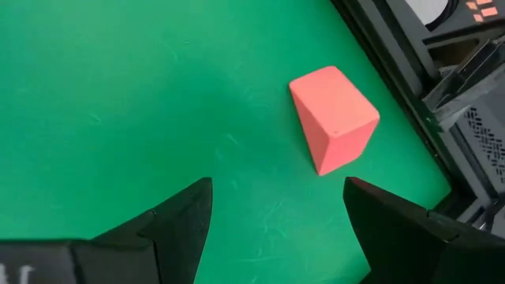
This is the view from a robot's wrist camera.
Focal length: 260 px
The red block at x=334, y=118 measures 3.6 centimeters across.
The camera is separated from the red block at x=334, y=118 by 12.7 centimeters.
